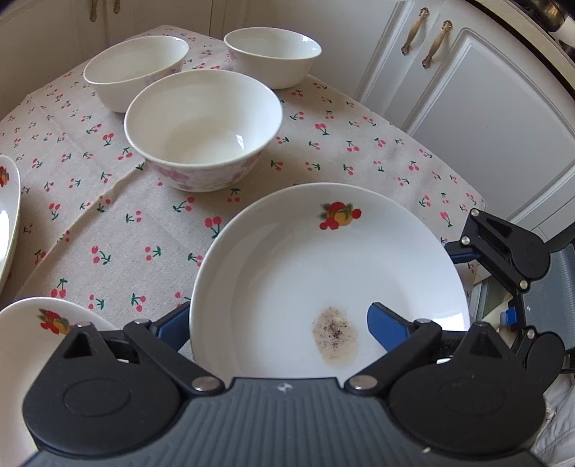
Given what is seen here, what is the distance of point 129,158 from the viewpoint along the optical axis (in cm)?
19.3

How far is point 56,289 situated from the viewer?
134 millimetres

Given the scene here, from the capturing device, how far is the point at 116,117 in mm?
212

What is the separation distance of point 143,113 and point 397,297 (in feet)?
0.741

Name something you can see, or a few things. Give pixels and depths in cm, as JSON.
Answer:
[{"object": "white plate", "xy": [323, 266], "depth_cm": 17.8}, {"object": "brownish stain", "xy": [336, 336], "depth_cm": 15.8}, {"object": "cherry-print tablecloth", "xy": [108, 223], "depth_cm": 16.4}]

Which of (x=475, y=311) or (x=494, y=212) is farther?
(x=475, y=311)

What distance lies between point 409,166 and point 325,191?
142mm

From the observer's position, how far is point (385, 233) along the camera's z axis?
0.185 meters

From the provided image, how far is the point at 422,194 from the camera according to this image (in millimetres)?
240

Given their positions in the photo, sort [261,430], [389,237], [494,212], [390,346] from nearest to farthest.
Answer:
1. [261,430]
2. [390,346]
3. [389,237]
4. [494,212]

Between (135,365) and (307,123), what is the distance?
0.253 m

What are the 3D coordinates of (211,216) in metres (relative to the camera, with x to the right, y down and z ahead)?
(-0.052, -0.018, 0.185)

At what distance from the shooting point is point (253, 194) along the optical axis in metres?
0.200

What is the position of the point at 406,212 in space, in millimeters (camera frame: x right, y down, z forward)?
(87, -21, 178)

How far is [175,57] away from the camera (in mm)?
217

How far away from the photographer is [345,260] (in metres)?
0.183

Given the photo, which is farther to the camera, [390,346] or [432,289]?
[432,289]

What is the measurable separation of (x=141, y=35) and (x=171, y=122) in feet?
1.022
